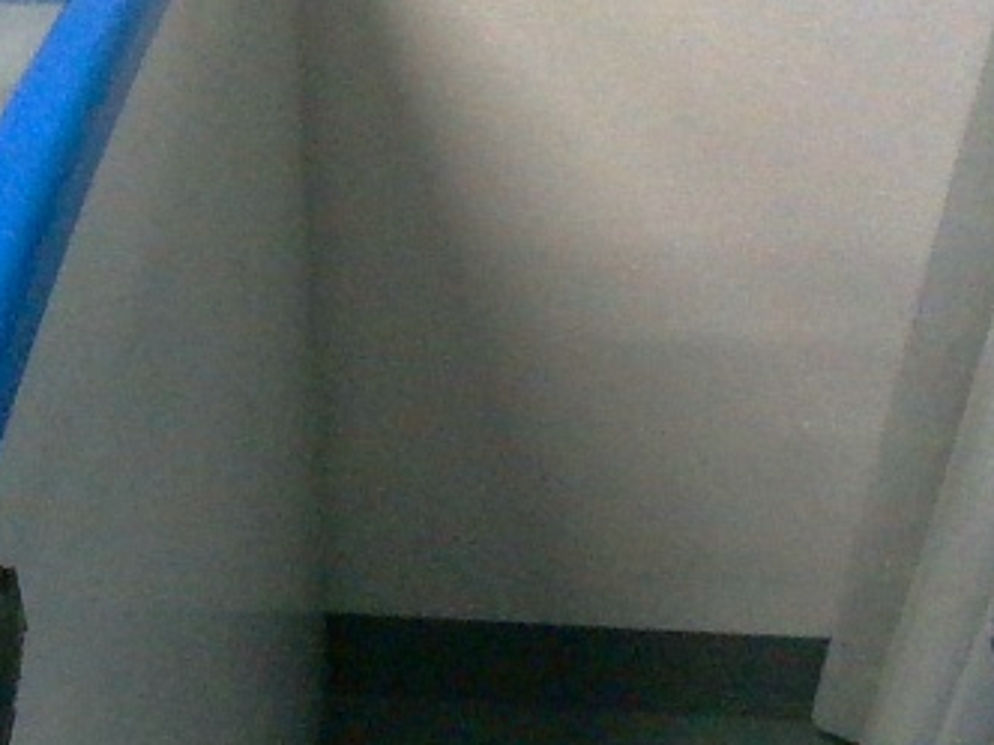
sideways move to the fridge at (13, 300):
left 10.8 centimetres
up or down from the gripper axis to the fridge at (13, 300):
down
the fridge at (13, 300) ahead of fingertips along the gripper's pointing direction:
19.4 centimetres
